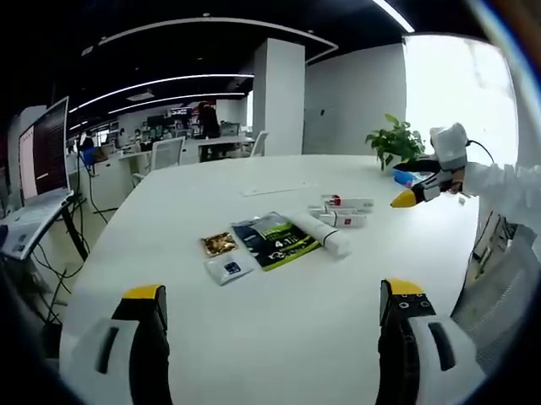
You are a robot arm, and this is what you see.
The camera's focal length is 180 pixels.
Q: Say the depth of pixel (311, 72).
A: 3.182 m
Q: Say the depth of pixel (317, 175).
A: 0.773 m
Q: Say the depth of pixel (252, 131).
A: 3.150 m
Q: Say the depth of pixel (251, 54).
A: 3.059 m
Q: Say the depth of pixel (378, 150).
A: 0.885 m
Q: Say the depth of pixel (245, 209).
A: 0.463 m
